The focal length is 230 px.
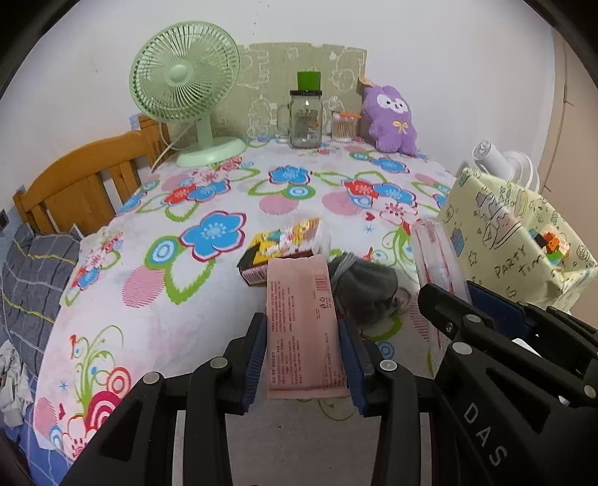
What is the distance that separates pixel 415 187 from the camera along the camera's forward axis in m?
0.36

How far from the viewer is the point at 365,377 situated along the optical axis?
0.07 meters

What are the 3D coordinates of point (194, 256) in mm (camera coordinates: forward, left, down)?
(233, 116, -5)

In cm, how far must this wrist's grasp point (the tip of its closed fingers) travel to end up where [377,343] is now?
7.4

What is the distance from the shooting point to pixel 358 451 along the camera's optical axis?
0.11 m

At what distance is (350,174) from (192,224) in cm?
27.5

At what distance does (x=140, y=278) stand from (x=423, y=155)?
68.0 cm

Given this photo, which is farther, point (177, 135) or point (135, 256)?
point (177, 135)

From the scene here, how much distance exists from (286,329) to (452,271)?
10.3 centimetres

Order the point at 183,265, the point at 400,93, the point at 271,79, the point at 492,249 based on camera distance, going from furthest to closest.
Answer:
the point at 400,93 → the point at 271,79 → the point at 183,265 → the point at 492,249

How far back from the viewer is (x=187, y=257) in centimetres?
23.2

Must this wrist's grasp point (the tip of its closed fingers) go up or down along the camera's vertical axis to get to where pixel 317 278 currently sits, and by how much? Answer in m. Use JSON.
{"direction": "up", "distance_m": 0.024}

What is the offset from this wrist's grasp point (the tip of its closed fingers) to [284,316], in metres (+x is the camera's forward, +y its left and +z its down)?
(-0.009, 0.009, -0.005)

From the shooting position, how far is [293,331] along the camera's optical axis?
0.12 m

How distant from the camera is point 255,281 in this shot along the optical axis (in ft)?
0.66

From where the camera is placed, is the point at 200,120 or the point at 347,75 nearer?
the point at 200,120

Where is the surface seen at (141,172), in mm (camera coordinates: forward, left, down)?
(558, 507, -281)

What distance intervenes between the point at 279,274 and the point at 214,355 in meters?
0.08

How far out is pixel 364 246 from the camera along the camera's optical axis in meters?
0.24

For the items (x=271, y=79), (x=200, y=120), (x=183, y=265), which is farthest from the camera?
(x=271, y=79)

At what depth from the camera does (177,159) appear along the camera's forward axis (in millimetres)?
458

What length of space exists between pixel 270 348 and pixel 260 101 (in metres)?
0.62

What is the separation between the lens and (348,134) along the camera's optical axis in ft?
1.74

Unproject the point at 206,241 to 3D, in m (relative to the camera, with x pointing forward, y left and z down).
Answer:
(0.250, 0.110, -0.023)

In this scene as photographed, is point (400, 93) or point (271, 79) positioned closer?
point (271, 79)

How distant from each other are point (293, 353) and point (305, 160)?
0.40 m

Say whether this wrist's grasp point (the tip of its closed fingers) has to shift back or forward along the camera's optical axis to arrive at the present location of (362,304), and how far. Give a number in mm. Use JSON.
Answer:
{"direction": "forward", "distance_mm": 26}
